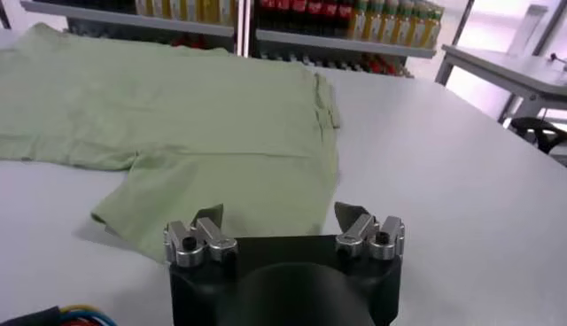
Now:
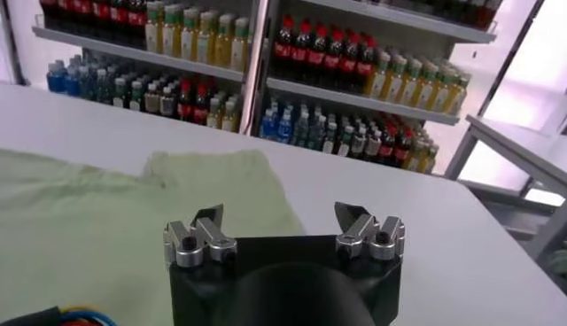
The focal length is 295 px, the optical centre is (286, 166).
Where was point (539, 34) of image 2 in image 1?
out of view
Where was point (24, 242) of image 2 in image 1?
[139, 111]
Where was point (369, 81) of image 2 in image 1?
[351, 24]
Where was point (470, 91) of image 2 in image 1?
[444, 24]
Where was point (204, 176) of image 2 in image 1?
[238, 82]
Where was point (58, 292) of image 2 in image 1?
[177, 130]
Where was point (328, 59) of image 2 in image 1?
[311, 6]
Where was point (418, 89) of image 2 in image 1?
[397, 26]
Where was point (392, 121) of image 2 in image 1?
[375, 63]
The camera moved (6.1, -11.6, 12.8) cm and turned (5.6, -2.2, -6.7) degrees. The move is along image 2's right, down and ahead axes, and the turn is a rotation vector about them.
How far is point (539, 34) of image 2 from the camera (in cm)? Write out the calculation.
Match in image 1: out of view, so can't triangulate
Depth ~ 164.3 cm
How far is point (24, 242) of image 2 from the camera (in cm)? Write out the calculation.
Match in image 1: (139, 111)
Lens distortion: small
Corrected for the turn = (139, 111) rotated by (-5.6, 2.2, 6.7) degrees = (161, 126)
Disparity in x = 161 - 24 = 137 px
Pixels from centre = 161 - 286 = -125 px
Depth = (focal length * move right - pixels from centre * move ahead) / disparity = (295 * 6.1 - (-125) * 12.8) / 137 = (1799.5 - (-1600)) / 137 = 3399.5 / 137 = 24.8 cm
